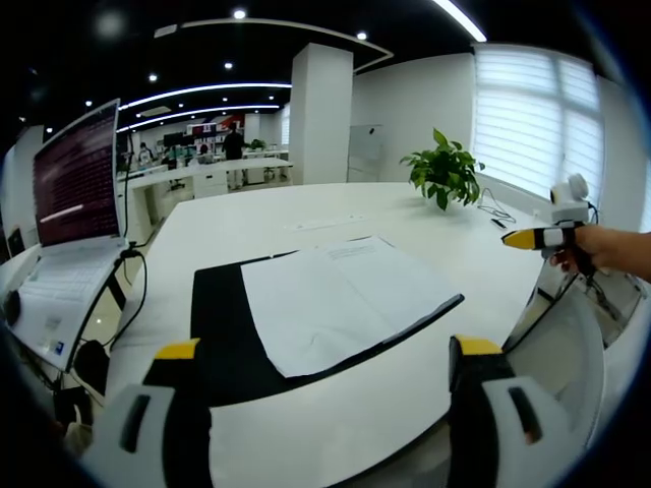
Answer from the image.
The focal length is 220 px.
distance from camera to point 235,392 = 19.6 centimetres.
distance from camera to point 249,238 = 57.0 centimetres.
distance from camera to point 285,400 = 19.8 centimetres.
